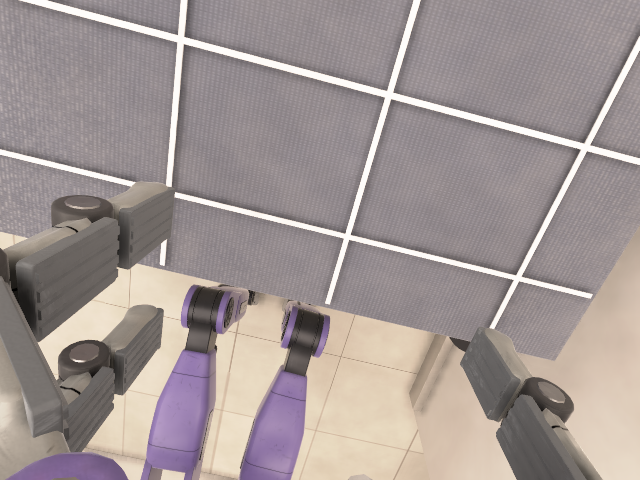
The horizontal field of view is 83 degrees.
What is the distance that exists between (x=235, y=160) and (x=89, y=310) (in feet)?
4.165

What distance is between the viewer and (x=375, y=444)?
1.535m

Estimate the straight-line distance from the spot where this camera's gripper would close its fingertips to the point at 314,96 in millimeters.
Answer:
264

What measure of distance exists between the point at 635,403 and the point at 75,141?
865mm

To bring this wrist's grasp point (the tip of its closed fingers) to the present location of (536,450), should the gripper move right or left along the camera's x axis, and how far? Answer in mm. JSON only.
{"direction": "right", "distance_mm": 62}

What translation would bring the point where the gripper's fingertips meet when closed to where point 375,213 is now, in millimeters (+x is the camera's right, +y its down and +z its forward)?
(60, -58, 245)

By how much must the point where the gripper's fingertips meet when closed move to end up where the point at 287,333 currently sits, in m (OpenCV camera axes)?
(-0.067, 0.163, 0.595)

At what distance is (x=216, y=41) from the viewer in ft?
1.115

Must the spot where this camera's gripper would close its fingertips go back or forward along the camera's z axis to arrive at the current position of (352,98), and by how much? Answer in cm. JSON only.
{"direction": "forward", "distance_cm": 20.2}

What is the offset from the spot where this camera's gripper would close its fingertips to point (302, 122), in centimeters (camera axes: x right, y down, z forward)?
(-1.8, -14.7, 21.2)

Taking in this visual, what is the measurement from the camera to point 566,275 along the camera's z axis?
41.5 centimetres

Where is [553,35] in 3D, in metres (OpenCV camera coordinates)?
(0.209, -0.183, 0.326)

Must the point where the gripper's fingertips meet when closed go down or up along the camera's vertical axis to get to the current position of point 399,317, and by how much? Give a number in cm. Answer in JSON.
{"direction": "down", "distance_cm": 6.6}

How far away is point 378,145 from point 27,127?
36.4 centimetres

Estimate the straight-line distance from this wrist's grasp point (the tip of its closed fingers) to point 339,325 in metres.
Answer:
1.199

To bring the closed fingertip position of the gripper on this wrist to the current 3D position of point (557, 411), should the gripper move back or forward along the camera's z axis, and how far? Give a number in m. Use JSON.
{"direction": "back", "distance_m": 0.038}

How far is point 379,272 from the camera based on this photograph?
1.390ft

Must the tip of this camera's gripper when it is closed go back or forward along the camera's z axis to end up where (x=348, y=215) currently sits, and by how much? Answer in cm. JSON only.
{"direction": "forward", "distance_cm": 24.7}

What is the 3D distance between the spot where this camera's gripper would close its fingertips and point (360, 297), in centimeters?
29.3

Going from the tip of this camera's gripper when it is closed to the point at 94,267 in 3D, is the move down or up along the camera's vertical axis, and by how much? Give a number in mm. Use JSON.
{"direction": "up", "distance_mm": 22}
